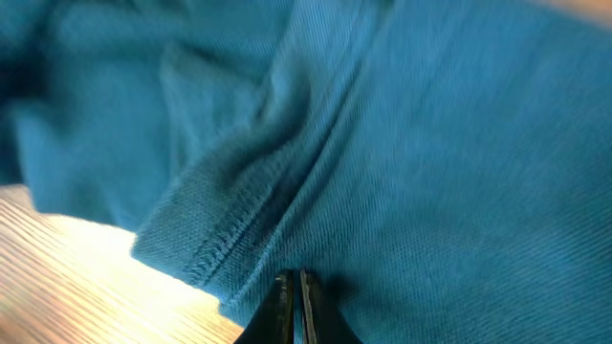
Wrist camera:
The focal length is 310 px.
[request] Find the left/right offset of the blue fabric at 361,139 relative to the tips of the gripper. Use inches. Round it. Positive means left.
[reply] -1
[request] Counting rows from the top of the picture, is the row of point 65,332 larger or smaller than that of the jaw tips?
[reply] larger
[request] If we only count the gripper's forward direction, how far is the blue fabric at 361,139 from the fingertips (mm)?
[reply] 49
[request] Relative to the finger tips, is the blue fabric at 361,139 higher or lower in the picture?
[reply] higher
